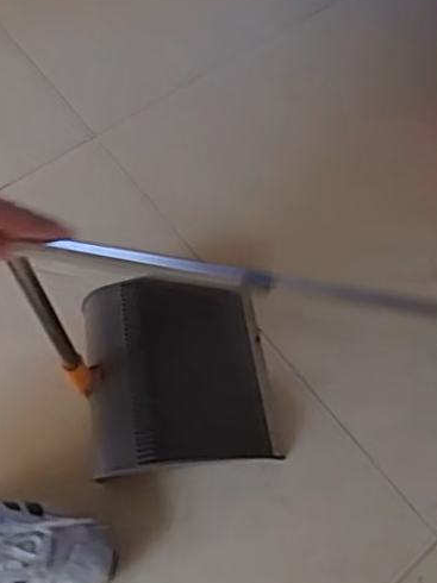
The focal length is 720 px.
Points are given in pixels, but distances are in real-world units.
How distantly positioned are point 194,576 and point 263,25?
1003 millimetres

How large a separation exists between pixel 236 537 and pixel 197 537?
47 mm

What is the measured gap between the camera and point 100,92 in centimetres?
133.2

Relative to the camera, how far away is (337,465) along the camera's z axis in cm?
95.4

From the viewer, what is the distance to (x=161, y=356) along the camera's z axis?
3.402ft

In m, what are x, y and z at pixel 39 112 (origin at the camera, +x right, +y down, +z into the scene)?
(-0.322, -0.331, 1.313)

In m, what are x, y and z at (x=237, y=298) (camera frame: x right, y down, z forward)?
(0.031, 0.004, 1.072)

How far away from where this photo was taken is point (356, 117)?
1249 millimetres

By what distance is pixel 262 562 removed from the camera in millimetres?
910

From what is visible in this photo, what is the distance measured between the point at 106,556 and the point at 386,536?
1.063 feet

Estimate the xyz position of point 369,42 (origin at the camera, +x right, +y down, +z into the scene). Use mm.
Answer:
(300, -496, 1344)

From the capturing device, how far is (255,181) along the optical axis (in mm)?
1189

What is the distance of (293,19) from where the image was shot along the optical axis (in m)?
1.396

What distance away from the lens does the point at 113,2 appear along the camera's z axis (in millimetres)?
1502

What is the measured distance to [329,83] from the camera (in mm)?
1303

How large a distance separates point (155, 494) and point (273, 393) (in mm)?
193
